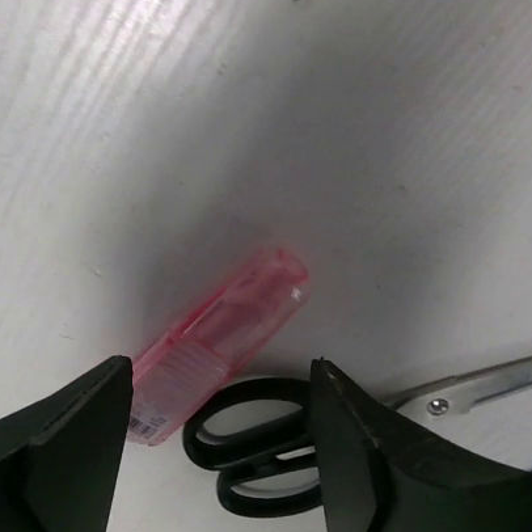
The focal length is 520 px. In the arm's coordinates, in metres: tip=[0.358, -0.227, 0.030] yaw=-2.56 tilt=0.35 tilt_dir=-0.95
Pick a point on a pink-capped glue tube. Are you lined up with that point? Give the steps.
Pink-capped glue tube: at (193, 359)
Where the gripper would land: (220, 354)
Error right in the image ~ -0.009 m
Error up in the image ~ -0.003 m
Image right, in the arm's axes = (cos(yaw), sin(yaw)) = (cos(-2.56), sin(-2.56)) = (-0.836, -0.549)
Image up, in the arm's axes = (-sin(yaw), cos(yaw)) = (0.549, -0.836)
Move = error right * image right + error up * image up = -0.009 * (-0.836, -0.549) + (-0.003) * (0.549, -0.836) = (0.006, 0.007) m
Target = tip + move = (0.358, -0.227) + (0.006, 0.007) = (0.364, -0.220) m
Distance to move = sqrt(0.006**2 + 0.007**2) = 0.009 m
Lined up (within 0.02 m)? 0.009 < 0.02, so yes
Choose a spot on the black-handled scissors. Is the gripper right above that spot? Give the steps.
Black-handled scissors: at (249, 456)
Where the gripper would land: (220, 354)
Error right in the image ~ 0.009 m
Error up in the image ~ -0.049 m
Image right, in the arm's axes = (cos(yaw), sin(yaw)) = (cos(-2.56), sin(-2.56)) = (-0.836, -0.549)
Image up, in the arm's axes = (-sin(yaw), cos(yaw)) = (0.549, -0.836)
Move = error right * image right + error up * image up = 0.009 * (-0.836, -0.549) + (-0.049) * (0.549, -0.836) = (-0.034, 0.036) m
Target = tip + move = (0.358, -0.227) + (-0.034, 0.036) = (0.324, -0.191) m
Distance to move = sqrt((-0.034)**2 + 0.036**2) = 0.050 m
Lined up (within 0.02 m)? 0.050 >= 0.02, so no
